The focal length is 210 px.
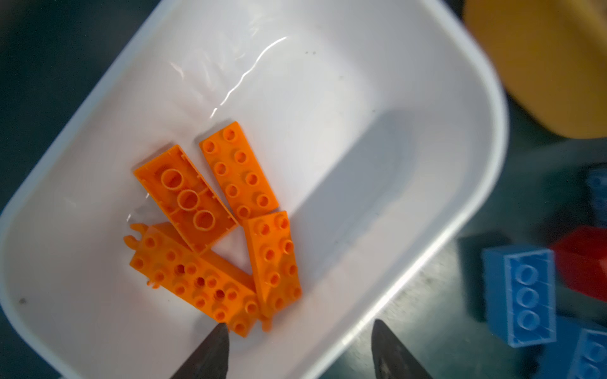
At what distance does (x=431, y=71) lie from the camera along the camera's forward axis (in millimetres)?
106

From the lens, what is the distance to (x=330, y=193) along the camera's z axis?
6.44 inches

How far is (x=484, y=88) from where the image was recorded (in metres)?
0.096

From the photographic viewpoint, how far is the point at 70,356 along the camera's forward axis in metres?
0.108

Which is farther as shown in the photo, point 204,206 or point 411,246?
point 204,206

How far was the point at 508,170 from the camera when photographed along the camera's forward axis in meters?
0.163

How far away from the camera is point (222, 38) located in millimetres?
119

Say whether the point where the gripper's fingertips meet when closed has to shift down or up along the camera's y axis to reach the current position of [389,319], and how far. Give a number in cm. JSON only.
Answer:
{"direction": "down", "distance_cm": 4.0}

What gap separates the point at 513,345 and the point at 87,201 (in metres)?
0.304

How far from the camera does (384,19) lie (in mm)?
105

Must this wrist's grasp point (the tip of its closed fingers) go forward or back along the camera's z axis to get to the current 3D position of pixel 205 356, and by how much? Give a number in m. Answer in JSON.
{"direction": "back", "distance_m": 0.024}

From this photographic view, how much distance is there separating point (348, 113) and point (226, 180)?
0.326ft

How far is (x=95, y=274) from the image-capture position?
0.135m

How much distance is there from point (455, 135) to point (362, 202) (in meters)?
0.070

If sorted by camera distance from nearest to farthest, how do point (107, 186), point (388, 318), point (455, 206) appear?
point (455, 206)
point (107, 186)
point (388, 318)

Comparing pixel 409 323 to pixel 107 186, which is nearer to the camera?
pixel 107 186

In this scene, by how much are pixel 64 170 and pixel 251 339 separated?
0.150m

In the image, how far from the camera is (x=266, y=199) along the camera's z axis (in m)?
0.148

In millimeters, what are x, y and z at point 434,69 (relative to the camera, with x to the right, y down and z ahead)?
(66, -61, 104)

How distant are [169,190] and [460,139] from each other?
0.574ft

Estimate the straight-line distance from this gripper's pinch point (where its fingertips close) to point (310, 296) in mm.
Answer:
60

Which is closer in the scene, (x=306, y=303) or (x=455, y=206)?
(x=455, y=206)

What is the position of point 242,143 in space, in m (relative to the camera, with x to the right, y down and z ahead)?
(-0.040, -0.037, 0.147)

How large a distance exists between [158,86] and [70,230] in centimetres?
9.6

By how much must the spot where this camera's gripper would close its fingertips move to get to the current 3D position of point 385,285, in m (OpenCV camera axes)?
(0.046, -0.008, 0.020)

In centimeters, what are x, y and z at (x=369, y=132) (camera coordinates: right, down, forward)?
(5.2, -4.8, 15.9)

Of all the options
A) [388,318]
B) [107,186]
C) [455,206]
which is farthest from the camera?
[388,318]
